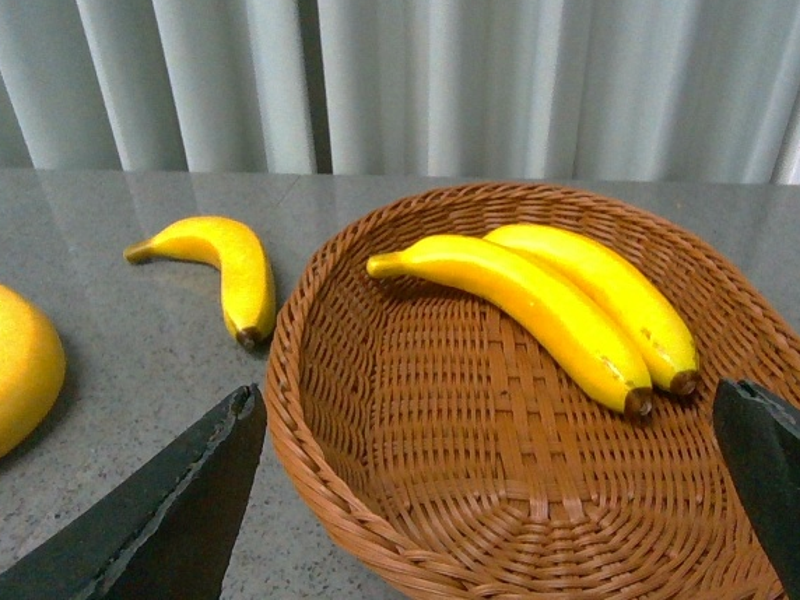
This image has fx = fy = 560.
- In which lateral direction, left or right, does the yellow banana at pixel (x=596, y=267) sit relative to the gripper? Use a full sentence.
- The yellow banana at pixel (x=596, y=267) lies to the gripper's right.
- Question for the scene: gripper goes 23 inches ahead in its facing direction — is the yellow banana at pixel (x=596, y=267) still beyond it?
- No.
- Project the fingertip-to-wicker basket at pixel (x=446, y=453) vector onto the approach axis: how long is it? Give it in inches. Use a full sentence.
- In the pointing direction, the distance still to close between the jaws and the wicker basket at pixel (x=446, y=453) is 4.6 inches.
- Tell me whether the hand should shift up or down, as the wrist camera sees it, to point at the wicker basket at pixel (x=446, y=453). Use a full sentence.
- To aim directly at the wicker basket at pixel (x=446, y=453), the end effector must shift, in its own camera frame, down.
